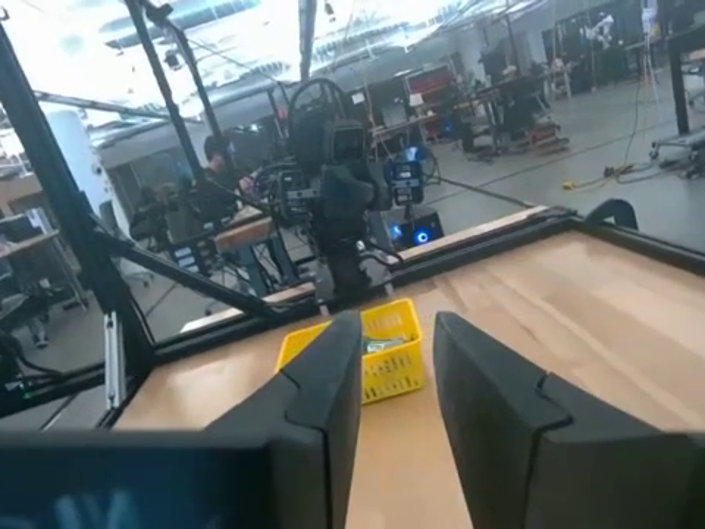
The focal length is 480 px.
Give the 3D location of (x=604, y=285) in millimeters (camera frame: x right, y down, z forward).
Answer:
(297, 25, 553)

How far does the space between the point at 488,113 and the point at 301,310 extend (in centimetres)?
495.5

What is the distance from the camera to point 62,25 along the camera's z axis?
4.017m

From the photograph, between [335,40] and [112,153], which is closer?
[112,153]

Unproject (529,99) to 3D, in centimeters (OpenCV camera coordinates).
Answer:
(191.0, -178.3, 507.2)

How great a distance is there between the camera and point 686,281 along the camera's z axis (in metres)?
0.502

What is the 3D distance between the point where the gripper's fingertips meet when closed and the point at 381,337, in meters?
0.452

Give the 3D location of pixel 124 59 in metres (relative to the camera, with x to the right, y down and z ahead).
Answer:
(-2.048, -1.837, 4.214)

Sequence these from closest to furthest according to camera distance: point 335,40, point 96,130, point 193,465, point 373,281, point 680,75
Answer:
point 193,465 → point 373,281 → point 680,75 → point 96,130 → point 335,40

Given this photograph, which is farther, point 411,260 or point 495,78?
point 495,78

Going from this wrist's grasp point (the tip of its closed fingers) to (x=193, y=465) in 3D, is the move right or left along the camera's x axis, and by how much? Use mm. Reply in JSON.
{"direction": "left", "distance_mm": 22}

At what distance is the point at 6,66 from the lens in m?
0.653

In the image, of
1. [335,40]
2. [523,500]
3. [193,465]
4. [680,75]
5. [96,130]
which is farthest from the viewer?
[335,40]

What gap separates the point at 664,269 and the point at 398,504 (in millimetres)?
423

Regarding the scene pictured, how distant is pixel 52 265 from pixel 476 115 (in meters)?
4.637

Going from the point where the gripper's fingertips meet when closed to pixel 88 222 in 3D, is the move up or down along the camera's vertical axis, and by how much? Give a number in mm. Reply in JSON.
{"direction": "up", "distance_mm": 82}

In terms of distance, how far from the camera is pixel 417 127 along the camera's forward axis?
5126 mm

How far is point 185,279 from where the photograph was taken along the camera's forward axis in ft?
2.441

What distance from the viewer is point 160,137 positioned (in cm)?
443.9

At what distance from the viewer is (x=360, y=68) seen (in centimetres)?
489.2

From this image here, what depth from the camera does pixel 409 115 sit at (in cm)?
509.0

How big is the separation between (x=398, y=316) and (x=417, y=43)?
5.020 meters

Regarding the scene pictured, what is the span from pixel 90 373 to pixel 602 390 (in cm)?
75.8

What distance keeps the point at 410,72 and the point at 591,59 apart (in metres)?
1.884

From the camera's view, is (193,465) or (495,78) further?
(495,78)

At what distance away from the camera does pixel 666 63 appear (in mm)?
4069

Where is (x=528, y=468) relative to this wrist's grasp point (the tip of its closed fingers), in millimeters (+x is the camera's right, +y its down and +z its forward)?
(12, 9, -47)
